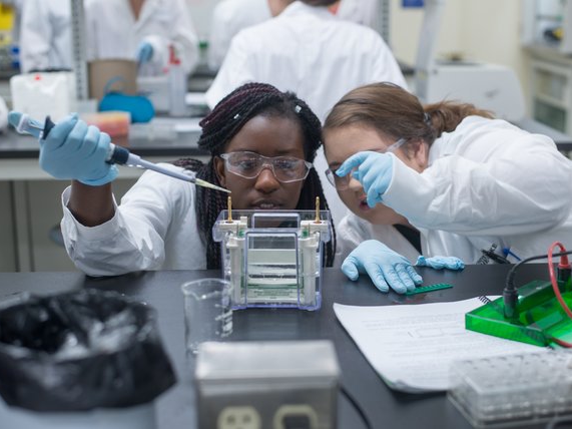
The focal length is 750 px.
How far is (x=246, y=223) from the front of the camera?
3.80 feet

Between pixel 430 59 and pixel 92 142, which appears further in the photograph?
pixel 430 59

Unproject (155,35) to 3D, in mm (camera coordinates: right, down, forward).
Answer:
(-766, -1052, 4436)

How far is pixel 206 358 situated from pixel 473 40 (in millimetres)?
5670

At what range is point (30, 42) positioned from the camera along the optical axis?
193 inches

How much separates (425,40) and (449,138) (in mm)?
1830

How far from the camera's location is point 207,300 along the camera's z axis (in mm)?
1022

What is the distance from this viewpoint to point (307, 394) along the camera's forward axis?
65 centimetres

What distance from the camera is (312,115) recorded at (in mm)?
1619

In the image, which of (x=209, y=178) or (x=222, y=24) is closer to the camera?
(x=209, y=178)

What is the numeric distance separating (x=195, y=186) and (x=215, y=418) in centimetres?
105

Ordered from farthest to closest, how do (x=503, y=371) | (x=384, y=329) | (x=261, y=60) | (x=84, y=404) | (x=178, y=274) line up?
(x=261, y=60) > (x=178, y=274) > (x=384, y=329) > (x=503, y=371) > (x=84, y=404)

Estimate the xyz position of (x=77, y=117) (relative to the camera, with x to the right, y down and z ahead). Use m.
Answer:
(-0.33, -0.15, 1.19)

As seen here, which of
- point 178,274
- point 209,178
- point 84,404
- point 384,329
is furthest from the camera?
point 209,178

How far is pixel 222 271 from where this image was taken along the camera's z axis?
1249mm

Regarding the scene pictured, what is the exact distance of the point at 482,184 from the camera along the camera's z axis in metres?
1.42

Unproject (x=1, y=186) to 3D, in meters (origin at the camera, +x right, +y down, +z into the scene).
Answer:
(-1.12, -0.11, 2.98)

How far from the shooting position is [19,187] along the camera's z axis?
312cm

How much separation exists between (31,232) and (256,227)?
7.39ft

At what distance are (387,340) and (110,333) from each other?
1.44 ft

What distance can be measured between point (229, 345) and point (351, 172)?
2.85ft

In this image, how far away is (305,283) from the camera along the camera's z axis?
3.69 ft

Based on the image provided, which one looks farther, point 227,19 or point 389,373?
point 227,19
